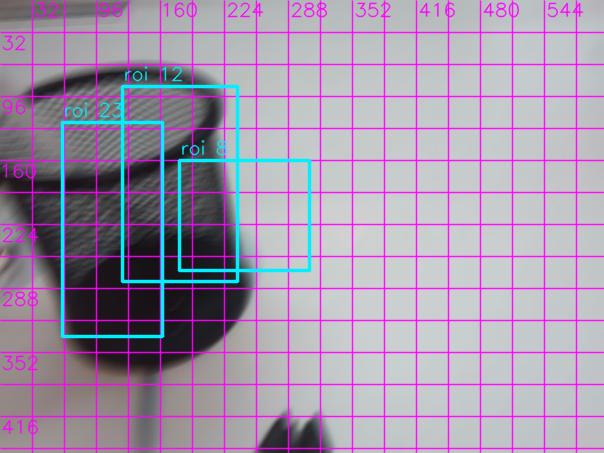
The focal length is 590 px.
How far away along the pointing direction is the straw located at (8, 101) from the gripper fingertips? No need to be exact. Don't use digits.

eight centimetres

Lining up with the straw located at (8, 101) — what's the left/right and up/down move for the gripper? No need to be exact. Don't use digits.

eight centimetres left, then three centimetres up

